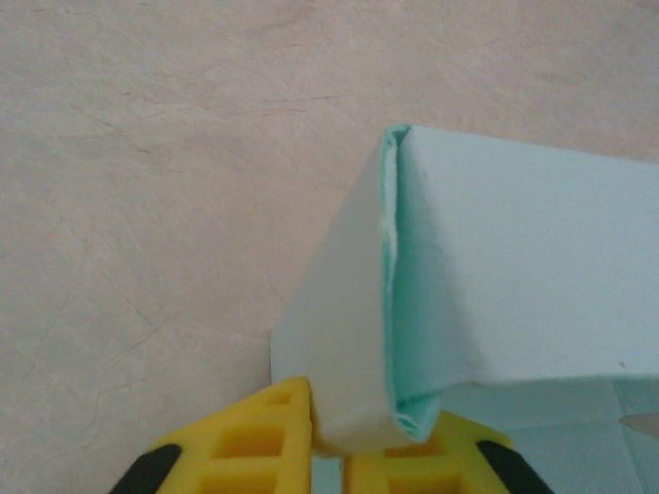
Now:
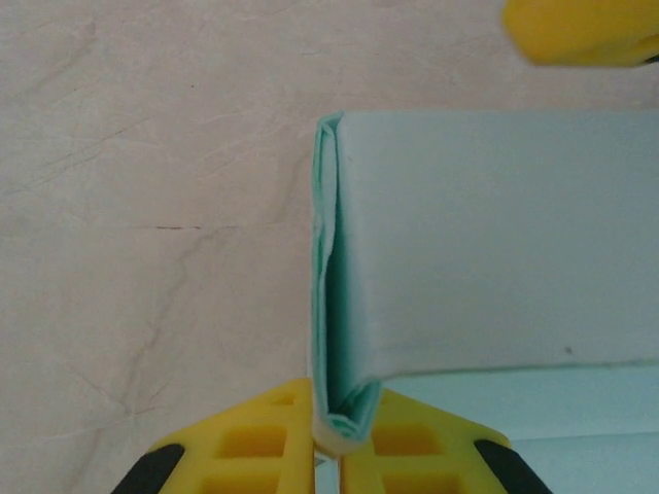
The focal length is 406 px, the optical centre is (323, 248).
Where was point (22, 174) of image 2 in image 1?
[243, 101]
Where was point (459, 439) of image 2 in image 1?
on the gripper
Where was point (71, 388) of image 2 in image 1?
[268, 301]
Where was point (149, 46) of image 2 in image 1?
[357, 34]
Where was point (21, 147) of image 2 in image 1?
[244, 77]
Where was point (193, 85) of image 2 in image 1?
[389, 83]
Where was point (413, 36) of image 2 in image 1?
[563, 115]
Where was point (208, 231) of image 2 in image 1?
hidden
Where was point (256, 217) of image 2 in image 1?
hidden
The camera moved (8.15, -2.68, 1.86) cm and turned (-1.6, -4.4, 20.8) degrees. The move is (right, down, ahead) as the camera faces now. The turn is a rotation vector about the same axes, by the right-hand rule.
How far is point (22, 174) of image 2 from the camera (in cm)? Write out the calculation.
Same point in image 1: (243, 101)
Lens distortion: small
Corrected for the turn = (243, 101) rotated by (1.6, 4.4, -20.8) degrees = (225, 123)
Disparity in x = 225 - 22 = 203 px
Pixels from centre = 225 - 323 = -98 px
Depth = (focal length * move right - pixels from centre * move ahead) / disparity = (406 * 8.15 - (-98) * 1.86) / 203 = (3308.9 - (-182.28)) / 203 = 3491.18 / 203 = 17.2 cm
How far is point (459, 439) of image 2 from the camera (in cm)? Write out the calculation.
Same point in image 1: it moves with the camera, so can't triangulate
Estimated depth ≈ 6.3 cm
